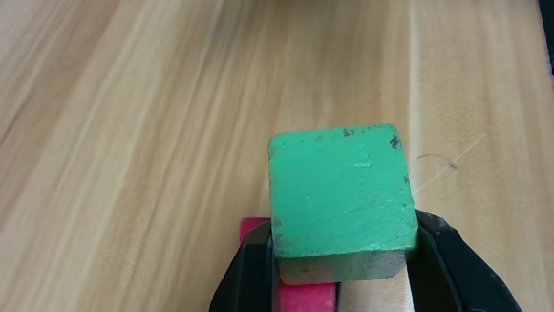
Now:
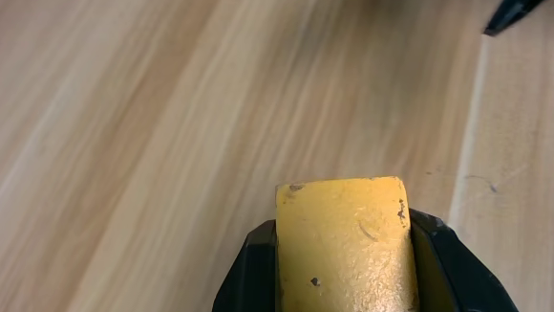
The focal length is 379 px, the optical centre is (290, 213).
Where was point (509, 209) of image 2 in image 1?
[475, 185]
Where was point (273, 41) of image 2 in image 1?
[180, 42]
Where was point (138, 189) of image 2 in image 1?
[19, 226]
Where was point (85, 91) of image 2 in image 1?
out of view
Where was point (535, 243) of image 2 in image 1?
[513, 220]
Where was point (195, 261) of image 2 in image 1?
[95, 307]
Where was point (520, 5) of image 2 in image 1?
moved
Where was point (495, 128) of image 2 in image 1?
[441, 101]
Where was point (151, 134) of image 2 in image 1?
[36, 159]
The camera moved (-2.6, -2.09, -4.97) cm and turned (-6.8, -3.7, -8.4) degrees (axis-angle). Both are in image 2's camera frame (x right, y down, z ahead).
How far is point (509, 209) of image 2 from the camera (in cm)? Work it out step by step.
Match in image 1: (475, 185)
Lens distortion: small
Corrected for the turn = (475, 185) rotated by (6.8, 3.7, 8.4) degrees = (514, 168)
Disparity in y = 168 - 209 = -41 px
Pixels from centre = 168 - 213 = -45 px
Depth = (focal length × move down - pixels from centre × move ahead) / disparity = (379 × (-2.09) - (-45) × (-4.97)) / (-41) = (-792.11 - 223.65) / (-41) = -1015.76 / (-41) = 24.8 cm
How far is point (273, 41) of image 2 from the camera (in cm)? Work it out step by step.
Match in image 1: (180, 42)
Lens distortion: small
Corrected for the turn = (180, 42) rotated by (6.8, 3.7, 8.4) degrees = (230, -26)
Disparity in y = -26 - 41 = -67 px
Pixels from centre = -26 - 213 = -239 px
Depth = (focal length × move down - pixels from centre × move ahead) / disparity = (379 × (-2.09) - (-239) × (-4.97)) / (-67) = (-792.11 - 1187.83) / (-67) = -1979.94 / (-67) = 29.6 cm
